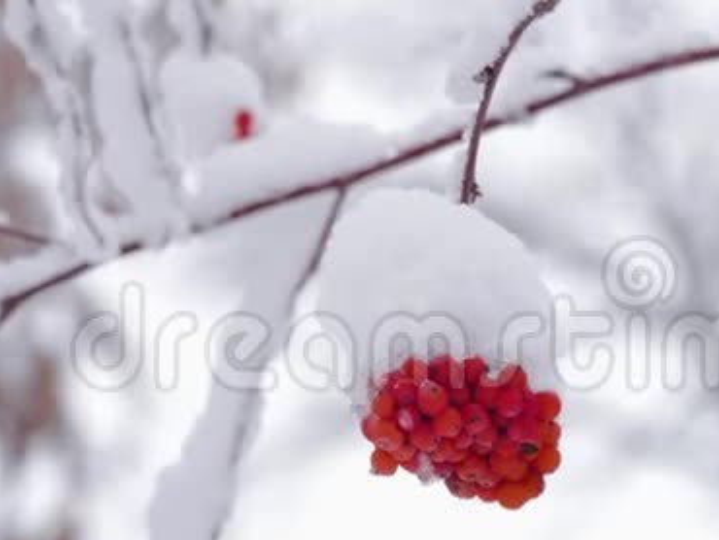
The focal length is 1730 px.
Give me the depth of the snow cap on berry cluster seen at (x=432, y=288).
Looking through the camera, the snow cap on berry cluster seen at (x=432, y=288) is about 574 mm away.

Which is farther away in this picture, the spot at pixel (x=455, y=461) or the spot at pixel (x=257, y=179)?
Of the pair the spot at pixel (x=455, y=461) and the spot at pixel (x=257, y=179), the one farther out is the spot at pixel (x=257, y=179).

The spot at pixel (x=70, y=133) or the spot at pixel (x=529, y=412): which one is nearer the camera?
Comparing the spot at pixel (x=70, y=133) with the spot at pixel (x=529, y=412), the nearer to the camera is the spot at pixel (x=529, y=412).

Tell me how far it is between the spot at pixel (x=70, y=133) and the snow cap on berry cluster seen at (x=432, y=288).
Taking depth into account, the spot at pixel (x=70, y=133) and the snow cap on berry cluster seen at (x=432, y=288) are 221 mm apart.

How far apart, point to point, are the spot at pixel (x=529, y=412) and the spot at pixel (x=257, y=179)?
Going straight from the spot at pixel (x=529, y=412) to the spot at pixel (x=257, y=179) covers 281 mm.

